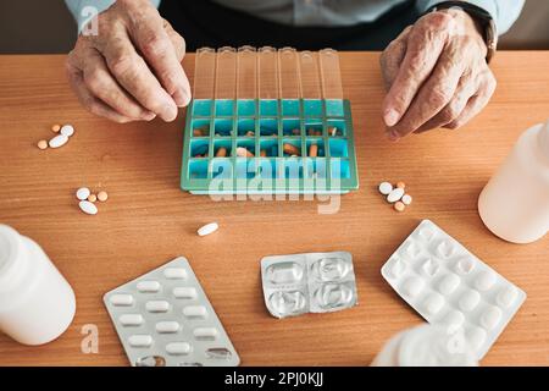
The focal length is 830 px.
**Question:** depth from camera for the blister pack of white capsules at (453, 286)
A: 416 millimeters B: 157 millimeters C: 255 millimeters D: 676 millimeters
**Answer:** D: 676 millimeters

**Question:** Depth check: is the white pill bottle at (427, 348) in front of the teal pill organizer from the camera's point of view?
A: Yes B: No
**Answer:** A: Yes

**Question:** How far from the camera would you say the spot at (200, 32) is?
A: 1451 millimeters B: 654 millimeters C: 439 millimeters D: 974 millimeters
**Answer:** D: 974 millimeters

